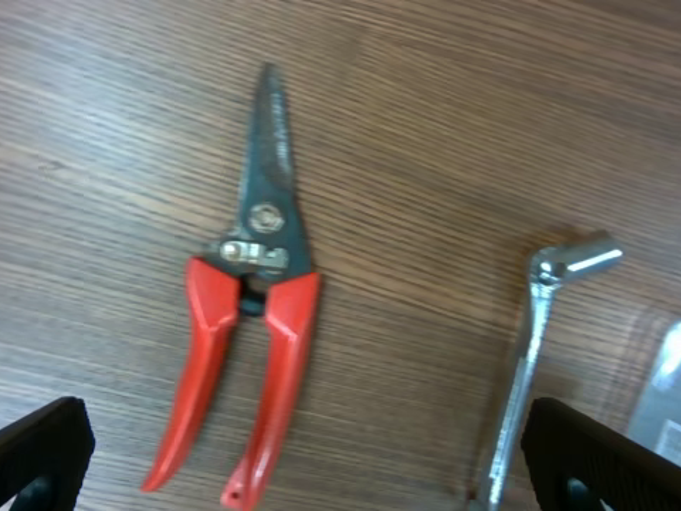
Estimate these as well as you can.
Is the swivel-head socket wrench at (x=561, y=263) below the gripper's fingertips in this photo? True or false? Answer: False
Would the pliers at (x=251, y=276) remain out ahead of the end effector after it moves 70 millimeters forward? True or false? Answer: True
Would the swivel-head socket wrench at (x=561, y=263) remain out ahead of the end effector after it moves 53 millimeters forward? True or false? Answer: True
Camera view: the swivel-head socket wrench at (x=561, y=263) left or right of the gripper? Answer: Right
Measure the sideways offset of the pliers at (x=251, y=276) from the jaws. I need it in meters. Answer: 0.023 meters to the left
